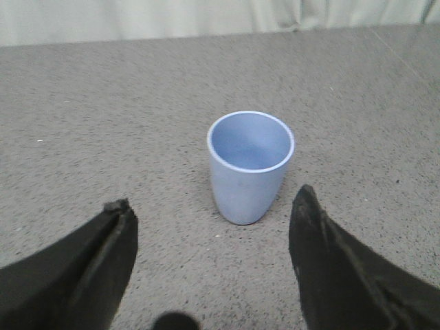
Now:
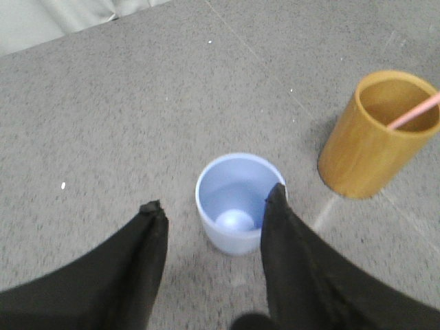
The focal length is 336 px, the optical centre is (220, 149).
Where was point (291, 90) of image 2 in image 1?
out of view
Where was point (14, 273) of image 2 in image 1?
[194, 166]
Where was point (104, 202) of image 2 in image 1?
hidden
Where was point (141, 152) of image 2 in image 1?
[306, 118]
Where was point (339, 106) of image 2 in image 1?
out of view
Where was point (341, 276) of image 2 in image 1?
on the gripper
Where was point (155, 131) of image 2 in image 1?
[320, 107]
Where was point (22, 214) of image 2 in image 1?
[205, 132]
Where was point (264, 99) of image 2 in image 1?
[426, 109]
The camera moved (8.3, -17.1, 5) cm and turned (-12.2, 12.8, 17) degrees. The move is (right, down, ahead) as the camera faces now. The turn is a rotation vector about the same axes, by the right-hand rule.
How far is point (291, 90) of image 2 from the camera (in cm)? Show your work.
Match in image 1: out of view, so can't triangulate
Depth by eye: about 49.0 cm
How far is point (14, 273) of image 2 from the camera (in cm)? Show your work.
Match in image 1: (194, 166)
Lens distortion: small
With the camera's turn undone = (194, 166) rotated by (12.2, -12.8, -17) degrees = (112, 113)
Shift in y = 113 - 273 = -160 px
Pixels from centre = 113 - 149 = -36 px
Depth = (focal length * move down - pixels from centre * move ahead) / shift = (336 * (-17.1) - (-36) * 5) / (-160) = (-5745.6 - (-180)) / (-160) = -5565.6 / (-160) = 34.8 cm
